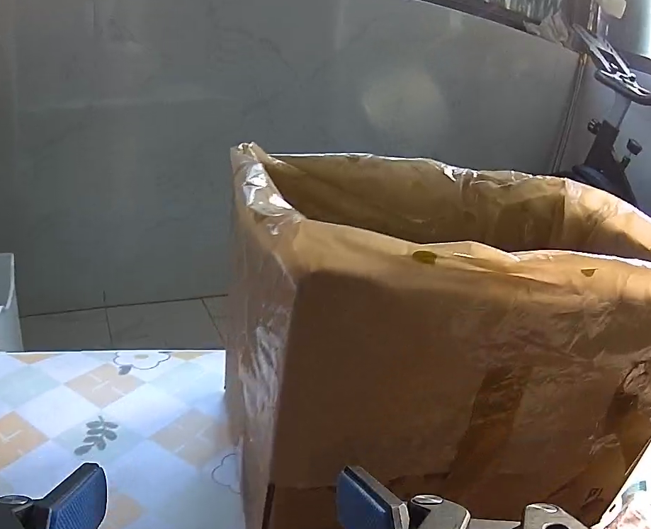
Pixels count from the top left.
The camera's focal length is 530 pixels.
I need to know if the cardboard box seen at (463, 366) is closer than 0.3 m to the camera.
Yes

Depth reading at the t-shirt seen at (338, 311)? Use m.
No t-shirt in view

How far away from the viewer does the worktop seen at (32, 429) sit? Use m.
0.37 m

